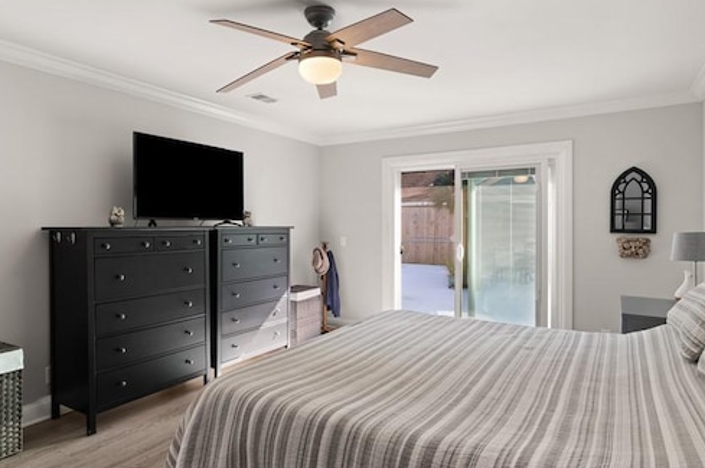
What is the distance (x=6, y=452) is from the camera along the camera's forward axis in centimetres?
246

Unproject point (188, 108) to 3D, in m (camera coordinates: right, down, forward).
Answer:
(-1.50, -1.14, 4.04)

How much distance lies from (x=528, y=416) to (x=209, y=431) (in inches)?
46.0

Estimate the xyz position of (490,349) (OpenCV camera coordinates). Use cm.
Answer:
(72, 61, 237)

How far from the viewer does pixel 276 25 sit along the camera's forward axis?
2.61 m

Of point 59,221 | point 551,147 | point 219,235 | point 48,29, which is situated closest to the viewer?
point 48,29

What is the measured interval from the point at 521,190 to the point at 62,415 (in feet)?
14.9

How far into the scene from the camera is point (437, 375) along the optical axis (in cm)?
193

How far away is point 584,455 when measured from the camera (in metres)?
1.22

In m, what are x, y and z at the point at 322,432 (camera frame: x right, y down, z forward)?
(-0.10, 0.66, 1.46)

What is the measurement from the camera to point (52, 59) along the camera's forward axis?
2.98 metres

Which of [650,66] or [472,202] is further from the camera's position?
[472,202]

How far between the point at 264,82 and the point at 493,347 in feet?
8.57

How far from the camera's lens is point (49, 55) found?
2.94m

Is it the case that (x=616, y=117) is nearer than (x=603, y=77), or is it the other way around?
(x=603, y=77)

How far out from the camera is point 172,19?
2481mm

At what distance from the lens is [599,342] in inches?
99.8

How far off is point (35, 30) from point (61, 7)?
421 millimetres

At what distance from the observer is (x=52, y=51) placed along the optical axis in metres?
2.88

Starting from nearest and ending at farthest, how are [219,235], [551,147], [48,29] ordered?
[48,29] < [219,235] < [551,147]

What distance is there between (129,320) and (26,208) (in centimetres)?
102

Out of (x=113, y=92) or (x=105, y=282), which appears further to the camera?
(x=113, y=92)

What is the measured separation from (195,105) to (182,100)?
0.51ft
